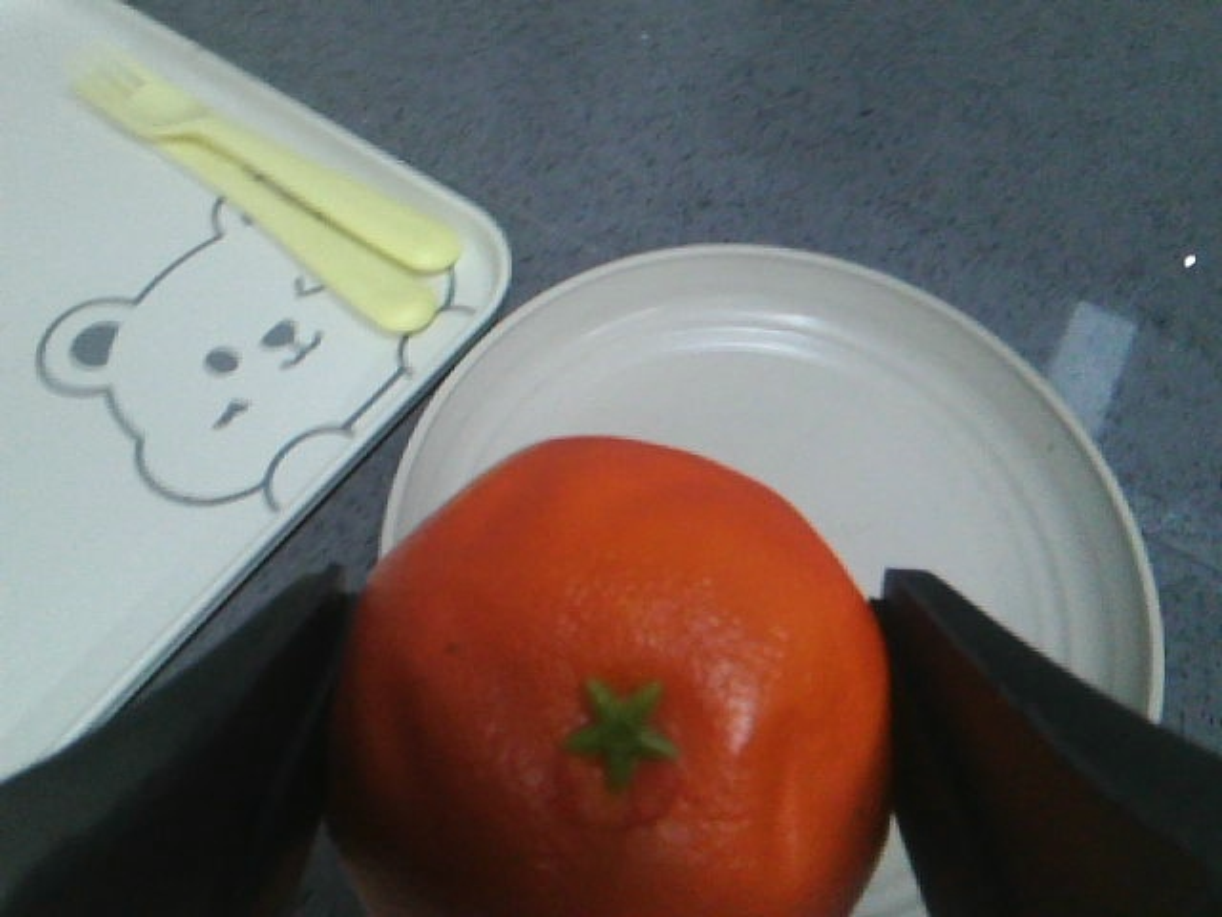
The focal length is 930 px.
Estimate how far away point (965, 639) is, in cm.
9.5
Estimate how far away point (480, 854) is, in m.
0.085
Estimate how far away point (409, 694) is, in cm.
9.2
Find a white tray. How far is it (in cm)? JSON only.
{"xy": [138, 511], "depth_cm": 25.7}
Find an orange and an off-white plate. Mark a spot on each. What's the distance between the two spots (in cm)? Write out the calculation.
Orange: pixel (613, 692), depth ≈ 8.7 cm
Off-white plate: pixel (799, 367), depth ≈ 29.1 cm
Offset in the image plane ≈ 7.1 cm
Depth offset = 29.1 − 8.7 = 20.4 cm
Distance = √(offset in the image plane² + depth offset²) = √(7.1² + 20.4²) = 21.6 cm
